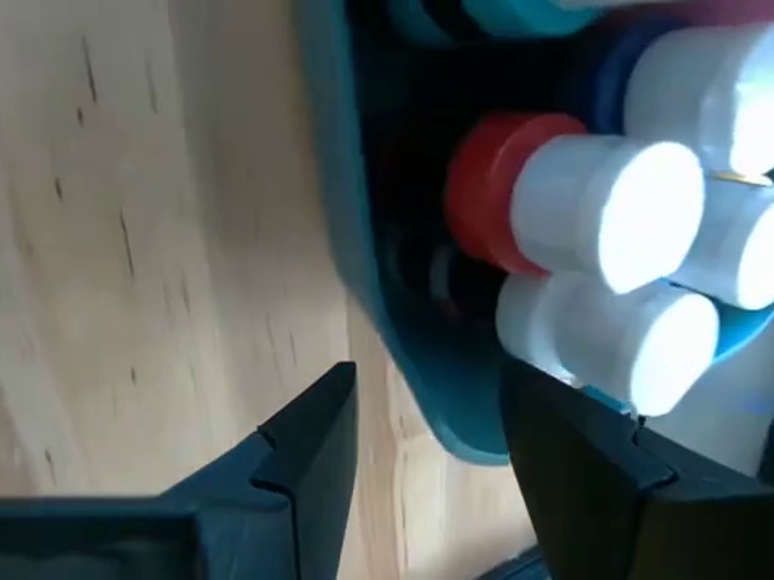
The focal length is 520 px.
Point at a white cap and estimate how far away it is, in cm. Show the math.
Position in the image: (610, 187)
Edge pixels: (511, 201), (699, 224)
Apparent size = √((699 − 511)² + (224 − 201)²) = 189 px
True size ≈ 3.2 cm
Depth = focal length × true size ÷ apparent size = 520 × 3.2 ÷ 189 = 8.8 cm
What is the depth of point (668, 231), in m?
0.089
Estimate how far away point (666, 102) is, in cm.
9.2
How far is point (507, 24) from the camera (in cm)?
9.8
